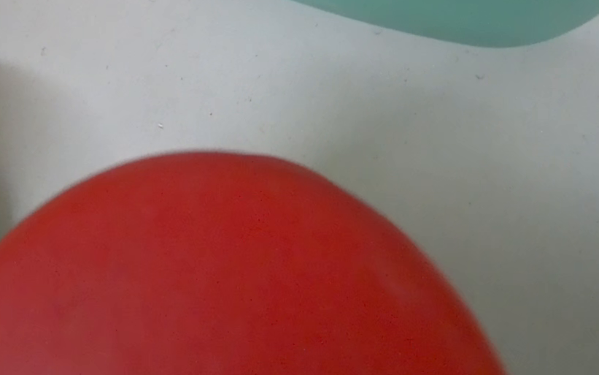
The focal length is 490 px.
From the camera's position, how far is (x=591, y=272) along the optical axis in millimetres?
181

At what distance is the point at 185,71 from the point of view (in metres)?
0.190

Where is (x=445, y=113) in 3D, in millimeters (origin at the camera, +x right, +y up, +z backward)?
(52, 27, -187)

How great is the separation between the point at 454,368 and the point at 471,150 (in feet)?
0.452

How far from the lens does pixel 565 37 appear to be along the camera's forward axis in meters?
0.189

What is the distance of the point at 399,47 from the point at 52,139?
0.466 ft

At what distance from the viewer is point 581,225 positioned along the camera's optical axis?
182 millimetres

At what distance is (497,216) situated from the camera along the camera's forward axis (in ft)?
0.602

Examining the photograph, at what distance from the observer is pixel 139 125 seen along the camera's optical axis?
18.7 cm

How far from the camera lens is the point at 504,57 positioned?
0.189m

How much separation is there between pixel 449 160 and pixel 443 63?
0.034 m

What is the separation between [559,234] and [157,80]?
152mm

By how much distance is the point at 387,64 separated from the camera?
18.9 centimetres

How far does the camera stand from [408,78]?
0.619 feet

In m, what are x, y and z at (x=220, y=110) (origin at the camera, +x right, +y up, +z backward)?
(-0.031, 0.028, -0.188)

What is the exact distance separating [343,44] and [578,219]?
0.096 meters

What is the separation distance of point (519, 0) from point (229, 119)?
10.3 cm

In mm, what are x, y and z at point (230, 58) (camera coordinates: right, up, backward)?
(-28, 48, -190)
